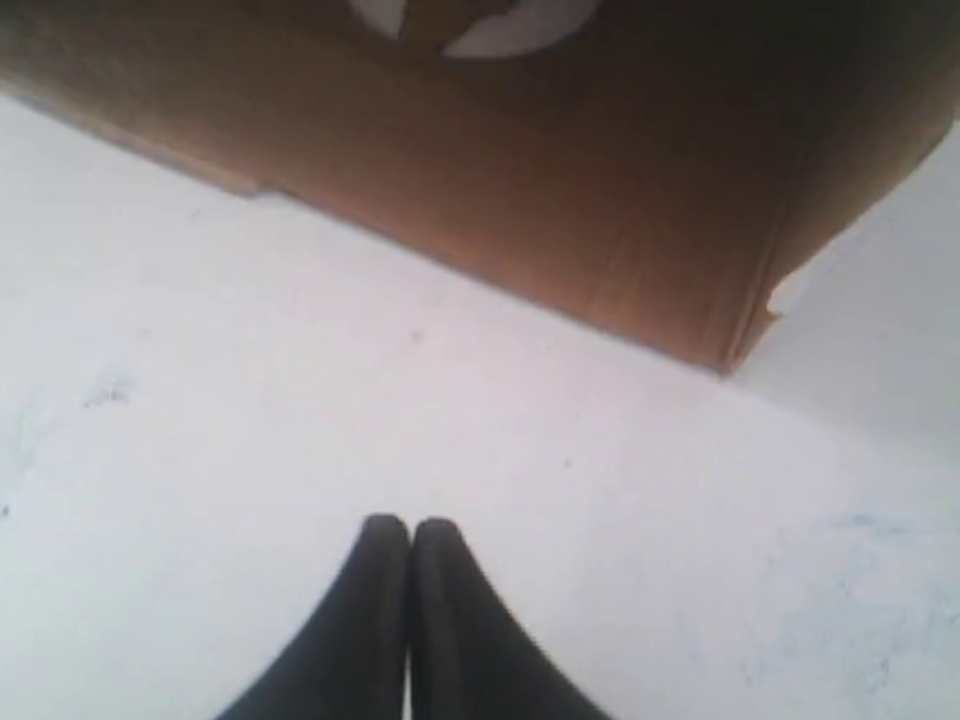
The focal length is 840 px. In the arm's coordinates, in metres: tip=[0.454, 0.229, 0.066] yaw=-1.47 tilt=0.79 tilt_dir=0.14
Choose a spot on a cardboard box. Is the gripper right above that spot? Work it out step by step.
Cardboard box: pixel (639, 174)
Spot straight below the gripper: (425, 640)
Gap right in the image ≈ 0.052 m
Gap up in the image ≈ 0.111 m
Image right, in the arm's axes = (cos(yaw), sin(yaw)) = (cos(-1.47), sin(-1.47)) = (0.101, -0.995)
Image up, in the arm's axes = (-sin(yaw), cos(yaw)) = (0.995, 0.101)
Move = gap right × image right + gap up × image up = 0.052 × (0.101, -0.995) + 0.111 × (0.995, 0.101) = (0.116, -0.041) m
New position = tip + move = (0.454, 0.229) + (0.116, -0.041) = (0.570, 0.188) m
Distance to move = √(0.116² + (-0.041)²) = 0.123 m
Lined up (within 0.02 m)? 0.123 ≥ 0.02, so no
